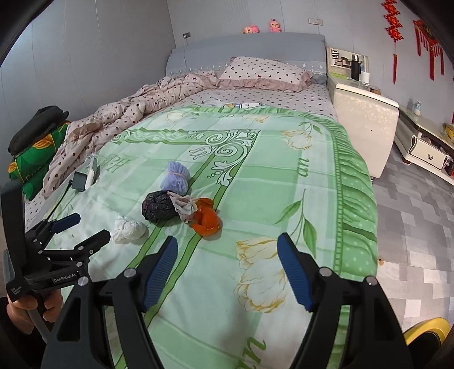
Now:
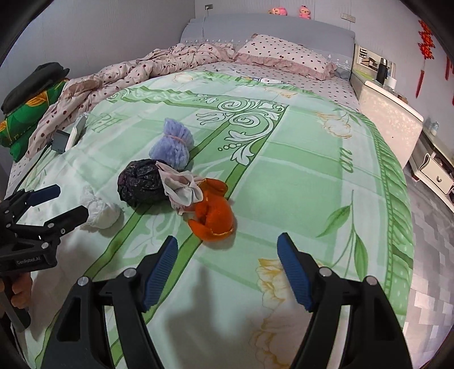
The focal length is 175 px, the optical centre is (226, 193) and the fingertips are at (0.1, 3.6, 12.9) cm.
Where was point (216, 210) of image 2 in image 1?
[206, 215]
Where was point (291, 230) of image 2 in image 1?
[256, 222]
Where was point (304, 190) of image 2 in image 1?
[266, 196]
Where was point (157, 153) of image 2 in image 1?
[166, 186]
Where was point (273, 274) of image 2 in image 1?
[245, 248]
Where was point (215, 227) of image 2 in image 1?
[207, 225]
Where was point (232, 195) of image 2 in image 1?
[218, 207]
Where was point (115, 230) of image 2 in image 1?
[143, 239]
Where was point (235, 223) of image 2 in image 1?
[221, 223]
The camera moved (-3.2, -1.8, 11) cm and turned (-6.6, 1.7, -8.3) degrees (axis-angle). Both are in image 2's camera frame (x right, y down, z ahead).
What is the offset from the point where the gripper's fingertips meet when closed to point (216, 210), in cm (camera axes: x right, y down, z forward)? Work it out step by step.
Match in image 1: (206, 215)
Lens distortion: small
Corrected for the turn = (206, 215) rotated by (6.6, -1.7, 8.3) degrees = (199, 191)
Shift in y = 191 - 210 = -19 px
Pixels from centre = 191 - 193 = -2 px
Depth = (focal length * move down - pixels from centre * move ahead) / shift = (175 * (-1.8) - (-2) * 11) / (-19) = (-315 - (-22)) / (-19) = -293 / (-19) = 15.4 cm
Right of the camera = (x - centre x) * depth / focal length = (216 - 226) * 15.4 / 175 = -0.9 cm
Down from the camera = (y - centre y) * depth / focal length = (210 - 193) * 15.4 / 175 = 1.5 cm
From the fingertips = (right, down, depth) - fingertips = (-0.9, 1.5, 15.4) - (0.1, 3.6, 12.9) = (-1.0, -2.1, 2.5) cm
Between the fingers? no
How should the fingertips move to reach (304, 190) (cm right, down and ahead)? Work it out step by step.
Match in image 1: (266, 196)
Lens distortion: too large to triangulate
Depth by eye ≈ 19.8 cm
Right of the camera ≈ 9.4 cm
Down from the camera ≈ -0.3 cm
From the fingertips = (right, down, depth) - fingertips = (9.4, -0.3, 19.8) - (0.1, 3.6, 12.9) = (9.3, -3.9, 6.9) cm
Between the fingers? no
